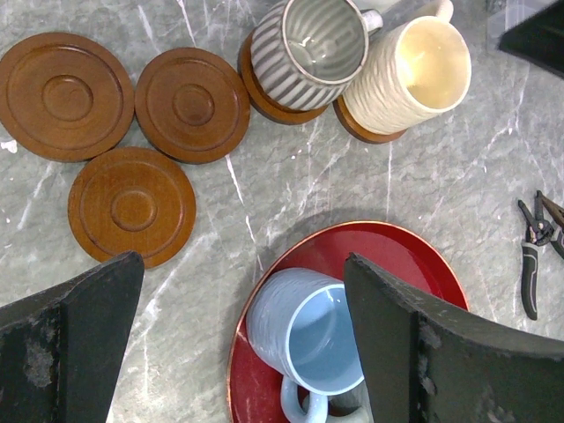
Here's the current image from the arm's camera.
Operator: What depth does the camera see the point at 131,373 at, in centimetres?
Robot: 33.0
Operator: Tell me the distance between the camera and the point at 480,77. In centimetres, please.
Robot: 52.3
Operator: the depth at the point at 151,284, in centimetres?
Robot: 34.1
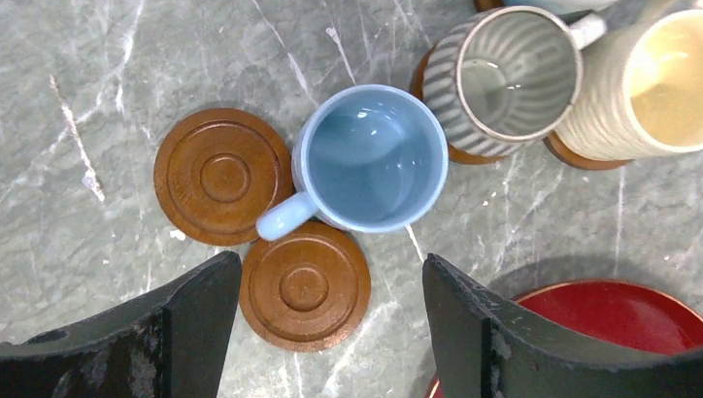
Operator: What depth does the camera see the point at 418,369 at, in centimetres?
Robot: 36.4
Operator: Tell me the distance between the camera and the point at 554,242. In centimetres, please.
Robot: 37.0
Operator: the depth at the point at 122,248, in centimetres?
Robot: 33.8
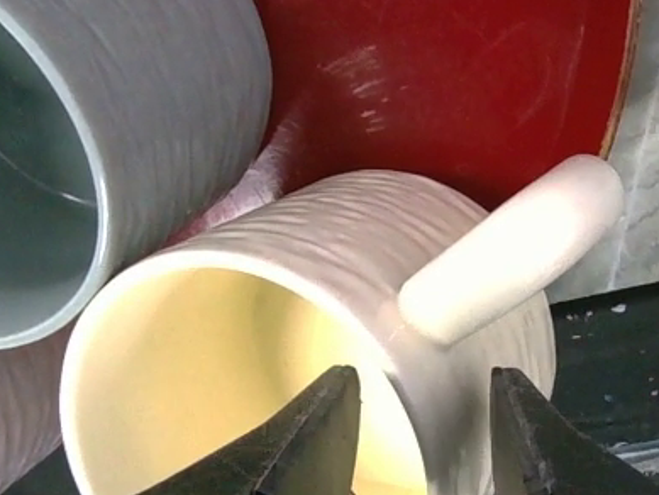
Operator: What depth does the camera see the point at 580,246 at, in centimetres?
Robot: 12.9
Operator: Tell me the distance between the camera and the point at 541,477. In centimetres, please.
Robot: 8.3
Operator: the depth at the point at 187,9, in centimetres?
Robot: 17.9
